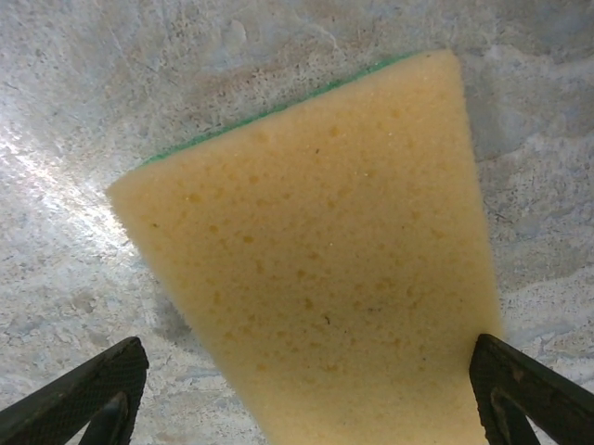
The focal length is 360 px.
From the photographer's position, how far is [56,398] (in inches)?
2.50

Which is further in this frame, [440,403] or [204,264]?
[440,403]

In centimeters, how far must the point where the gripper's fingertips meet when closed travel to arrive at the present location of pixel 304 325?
1.4

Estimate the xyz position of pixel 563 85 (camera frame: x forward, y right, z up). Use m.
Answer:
(0.088, 0.065, 0.034)

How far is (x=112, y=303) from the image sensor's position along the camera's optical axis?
10.0cm

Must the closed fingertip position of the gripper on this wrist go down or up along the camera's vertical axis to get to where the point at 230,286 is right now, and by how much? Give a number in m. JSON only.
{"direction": "up", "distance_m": 0.021}

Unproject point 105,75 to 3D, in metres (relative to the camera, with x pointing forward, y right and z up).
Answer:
(0.077, -0.042, 0.032)

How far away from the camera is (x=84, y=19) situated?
0.072 m

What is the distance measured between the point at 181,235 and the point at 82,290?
0.044 metres

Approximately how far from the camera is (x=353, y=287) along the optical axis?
83 mm

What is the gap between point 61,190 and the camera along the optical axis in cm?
8.6

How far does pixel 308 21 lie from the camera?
77 millimetres

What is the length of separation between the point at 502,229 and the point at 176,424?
0.122 metres

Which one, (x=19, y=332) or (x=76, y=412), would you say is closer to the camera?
(x=76, y=412)

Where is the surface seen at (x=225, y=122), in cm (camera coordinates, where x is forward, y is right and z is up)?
(8.4, -1.7, 2.3)

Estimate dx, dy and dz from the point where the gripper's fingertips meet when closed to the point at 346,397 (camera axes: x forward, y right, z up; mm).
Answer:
(1, 10, -12)

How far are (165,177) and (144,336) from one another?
0.059 meters

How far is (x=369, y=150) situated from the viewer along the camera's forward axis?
0.072 metres

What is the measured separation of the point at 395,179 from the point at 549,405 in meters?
0.050

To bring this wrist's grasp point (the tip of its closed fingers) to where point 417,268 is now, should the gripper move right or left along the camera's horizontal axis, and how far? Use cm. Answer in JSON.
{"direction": "right", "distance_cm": 2.5}

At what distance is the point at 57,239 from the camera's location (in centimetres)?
9.1

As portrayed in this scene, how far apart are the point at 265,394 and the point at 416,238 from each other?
0.056 metres

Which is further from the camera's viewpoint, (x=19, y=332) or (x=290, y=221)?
(x=19, y=332)

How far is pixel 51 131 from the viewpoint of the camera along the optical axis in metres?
0.080

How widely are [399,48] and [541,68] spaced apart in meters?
0.036
